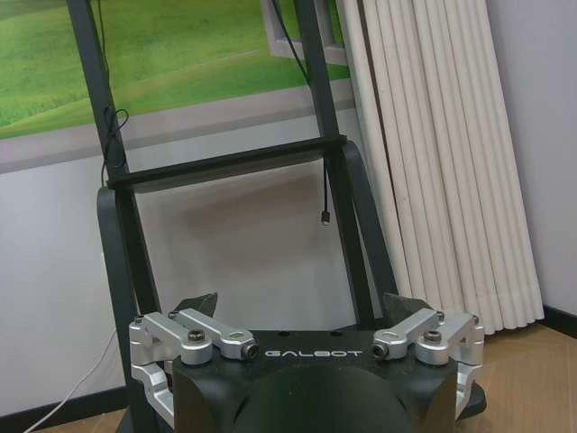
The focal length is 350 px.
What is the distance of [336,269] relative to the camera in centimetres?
101.6

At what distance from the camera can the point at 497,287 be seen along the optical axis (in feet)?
3.007

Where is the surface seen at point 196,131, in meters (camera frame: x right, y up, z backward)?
(-0.238, 0.238, -0.949)

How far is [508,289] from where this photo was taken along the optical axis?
91.9cm

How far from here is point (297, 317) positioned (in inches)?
39.74

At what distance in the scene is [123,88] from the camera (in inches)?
36.20

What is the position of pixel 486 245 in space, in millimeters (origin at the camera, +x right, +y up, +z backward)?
(522, -68, -912)

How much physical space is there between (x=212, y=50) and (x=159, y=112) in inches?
8.59

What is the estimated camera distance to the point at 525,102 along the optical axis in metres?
0.878

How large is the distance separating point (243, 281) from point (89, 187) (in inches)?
18.92

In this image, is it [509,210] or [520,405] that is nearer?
[520,405]

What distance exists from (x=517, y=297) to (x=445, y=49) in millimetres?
666

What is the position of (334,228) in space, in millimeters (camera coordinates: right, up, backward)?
(139, -26, -1010)

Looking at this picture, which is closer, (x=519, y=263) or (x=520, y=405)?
(x=520, y=405)

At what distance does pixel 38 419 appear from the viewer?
2.999 feet

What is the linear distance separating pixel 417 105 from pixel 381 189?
228 mm

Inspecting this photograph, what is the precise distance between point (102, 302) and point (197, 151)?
48.1cm

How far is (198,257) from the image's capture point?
968 mm

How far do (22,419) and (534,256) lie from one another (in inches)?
56.02

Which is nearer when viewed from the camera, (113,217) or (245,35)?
(113,217)

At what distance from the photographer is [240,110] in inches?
37.78
